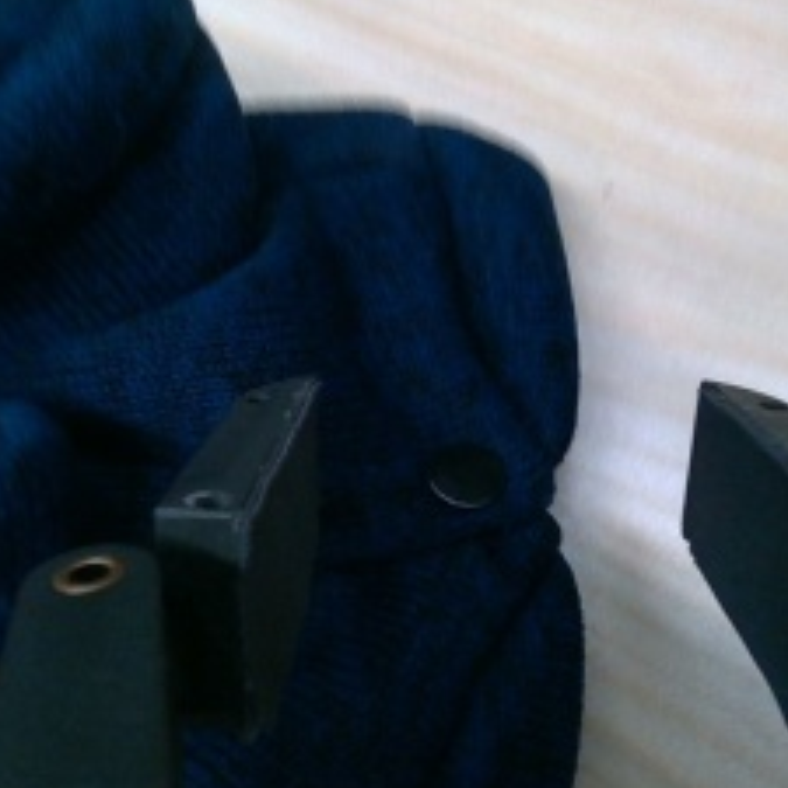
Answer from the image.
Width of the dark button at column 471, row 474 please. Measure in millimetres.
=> Roughly 12 millimetres.
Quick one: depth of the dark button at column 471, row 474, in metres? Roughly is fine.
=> Its depth is about 0.13 metres.
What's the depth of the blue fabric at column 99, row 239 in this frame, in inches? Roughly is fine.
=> The depth is 6 inches.
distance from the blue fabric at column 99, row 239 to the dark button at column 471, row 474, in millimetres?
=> It comes to 86 millimetres.
